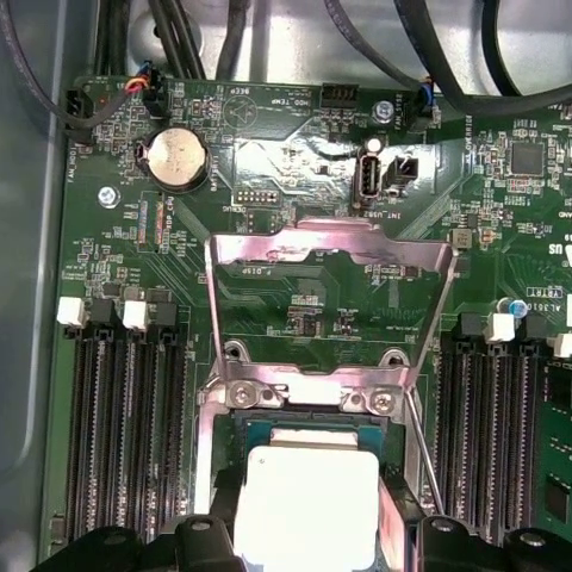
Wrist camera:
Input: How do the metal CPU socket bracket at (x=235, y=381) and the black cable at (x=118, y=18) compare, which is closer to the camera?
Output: the metal CPU socket bracket
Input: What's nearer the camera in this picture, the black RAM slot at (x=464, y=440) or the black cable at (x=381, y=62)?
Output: the black cable
